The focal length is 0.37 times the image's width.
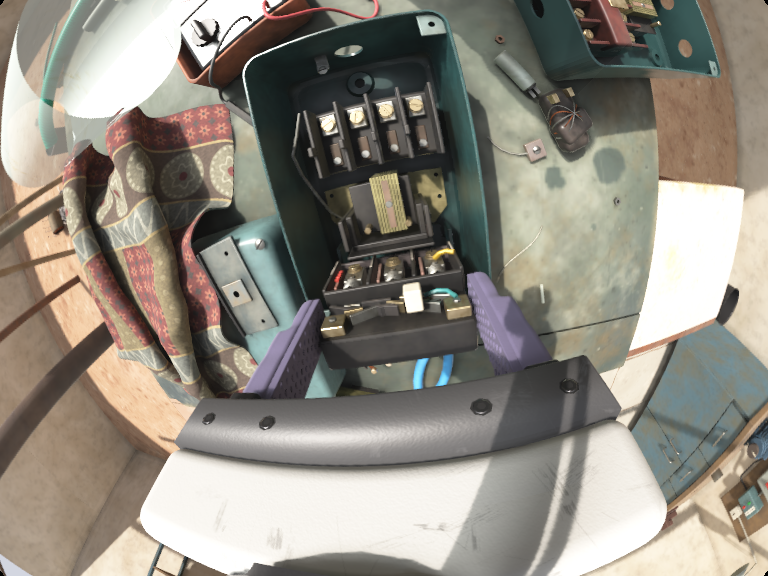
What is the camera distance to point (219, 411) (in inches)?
2.63

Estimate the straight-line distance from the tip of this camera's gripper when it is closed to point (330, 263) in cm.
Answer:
10.0

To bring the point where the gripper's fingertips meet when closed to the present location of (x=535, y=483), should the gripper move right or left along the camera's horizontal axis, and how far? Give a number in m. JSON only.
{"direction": "right", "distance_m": 0.019}

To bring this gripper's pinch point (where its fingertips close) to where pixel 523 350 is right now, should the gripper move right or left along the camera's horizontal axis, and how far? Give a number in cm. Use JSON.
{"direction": "right", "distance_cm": 3.8}

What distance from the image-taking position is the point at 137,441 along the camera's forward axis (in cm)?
221.2

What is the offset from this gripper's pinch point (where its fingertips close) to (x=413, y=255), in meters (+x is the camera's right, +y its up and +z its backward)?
(0.013, 0.028, -0.024)

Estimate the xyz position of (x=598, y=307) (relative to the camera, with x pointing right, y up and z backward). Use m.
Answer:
(0.234, -0.021, -0.252)

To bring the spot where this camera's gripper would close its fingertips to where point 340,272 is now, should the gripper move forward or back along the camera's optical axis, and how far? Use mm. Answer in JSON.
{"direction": "forward", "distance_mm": 28}

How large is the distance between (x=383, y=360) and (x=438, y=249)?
0.087 meters

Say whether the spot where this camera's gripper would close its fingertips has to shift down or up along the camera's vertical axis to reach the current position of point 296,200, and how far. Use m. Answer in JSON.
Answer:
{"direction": "up", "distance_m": 0.067}

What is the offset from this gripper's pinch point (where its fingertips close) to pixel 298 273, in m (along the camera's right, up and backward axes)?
(-0.059, 0.017, -0.020)

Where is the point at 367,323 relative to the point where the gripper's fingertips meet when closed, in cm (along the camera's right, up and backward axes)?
(-1.4, -1.0, 0.9)

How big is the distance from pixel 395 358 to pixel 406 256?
78mm

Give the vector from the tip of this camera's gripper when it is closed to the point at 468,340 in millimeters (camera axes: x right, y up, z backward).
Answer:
(35, -17, 20)

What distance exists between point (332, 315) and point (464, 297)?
71 millimetres

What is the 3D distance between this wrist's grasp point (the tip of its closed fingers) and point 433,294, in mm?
22

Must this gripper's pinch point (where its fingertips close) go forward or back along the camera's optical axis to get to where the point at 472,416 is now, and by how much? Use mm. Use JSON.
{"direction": "back", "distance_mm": 100}

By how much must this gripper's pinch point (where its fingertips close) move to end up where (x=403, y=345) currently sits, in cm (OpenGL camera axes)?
(0.4, -2.0, 1.7)

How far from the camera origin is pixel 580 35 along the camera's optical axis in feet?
0.309

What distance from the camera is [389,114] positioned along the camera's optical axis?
0.157 m
